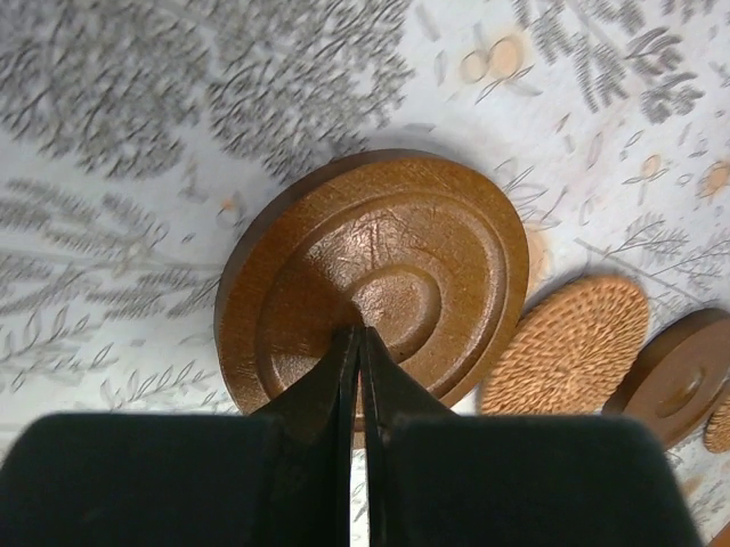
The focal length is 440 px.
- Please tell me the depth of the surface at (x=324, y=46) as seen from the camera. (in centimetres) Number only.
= 10.9
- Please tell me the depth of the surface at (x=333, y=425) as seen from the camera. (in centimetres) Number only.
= 7.5
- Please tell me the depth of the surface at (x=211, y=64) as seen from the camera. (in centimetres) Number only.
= 10.2
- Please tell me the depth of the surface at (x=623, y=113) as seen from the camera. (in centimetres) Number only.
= 15.8
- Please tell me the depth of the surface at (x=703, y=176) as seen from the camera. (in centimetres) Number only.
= 19.3
